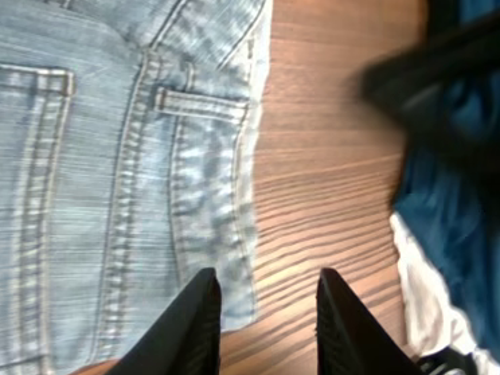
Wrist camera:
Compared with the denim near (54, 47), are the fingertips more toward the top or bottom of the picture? The fingertips are nearer the bottom of the picture than the denim near (54, 47).
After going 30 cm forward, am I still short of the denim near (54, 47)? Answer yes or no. No.
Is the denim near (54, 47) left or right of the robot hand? Hmm, left.
